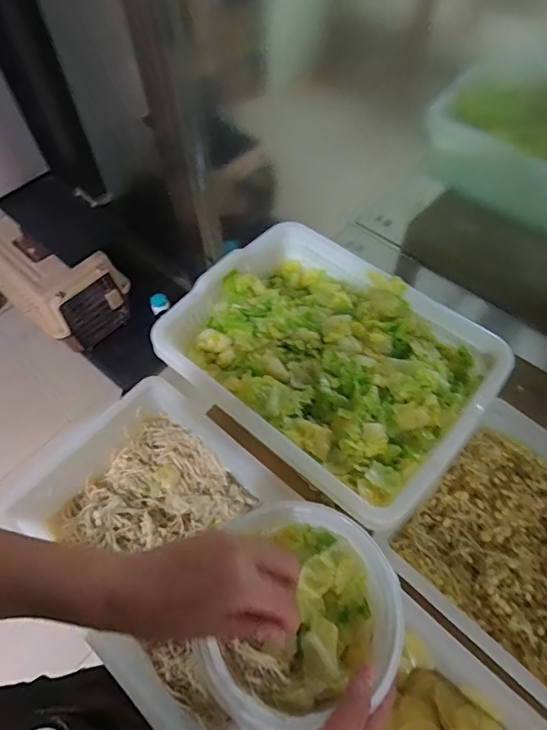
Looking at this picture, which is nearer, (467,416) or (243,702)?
(243,702)

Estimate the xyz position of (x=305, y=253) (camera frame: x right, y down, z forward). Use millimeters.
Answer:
(58, -200, 854)

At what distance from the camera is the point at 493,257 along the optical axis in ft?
3.452

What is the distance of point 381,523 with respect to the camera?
1.826ft

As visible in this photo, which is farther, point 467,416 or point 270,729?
point 467,416

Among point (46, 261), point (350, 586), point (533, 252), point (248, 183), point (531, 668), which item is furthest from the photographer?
point (248, 183)

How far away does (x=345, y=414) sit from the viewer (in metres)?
0.617

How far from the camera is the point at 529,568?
600mm

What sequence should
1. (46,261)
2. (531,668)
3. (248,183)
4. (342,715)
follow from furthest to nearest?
(248,183) > (46,261) > (531,668) > (342,715)

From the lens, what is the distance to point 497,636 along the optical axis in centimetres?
56.1

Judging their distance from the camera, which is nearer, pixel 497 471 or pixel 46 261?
pixel 497 471

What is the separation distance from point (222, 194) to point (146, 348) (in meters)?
0.762

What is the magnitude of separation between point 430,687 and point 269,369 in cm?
43.8

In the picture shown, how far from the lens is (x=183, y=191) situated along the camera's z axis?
78.47 inches

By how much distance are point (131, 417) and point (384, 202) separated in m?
0.731

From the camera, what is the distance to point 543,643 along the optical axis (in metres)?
0.547

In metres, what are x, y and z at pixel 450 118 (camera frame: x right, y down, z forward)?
(0.358, -0.500, 0.960)

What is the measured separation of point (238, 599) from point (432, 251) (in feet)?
3.169

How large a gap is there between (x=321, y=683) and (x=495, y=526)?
35.8cm

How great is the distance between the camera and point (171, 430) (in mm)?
737

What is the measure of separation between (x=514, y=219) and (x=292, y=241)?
20.37 inches

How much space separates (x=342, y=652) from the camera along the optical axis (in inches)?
15.32

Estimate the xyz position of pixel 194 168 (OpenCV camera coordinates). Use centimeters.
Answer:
(-25.1, -62.3, 150.5)
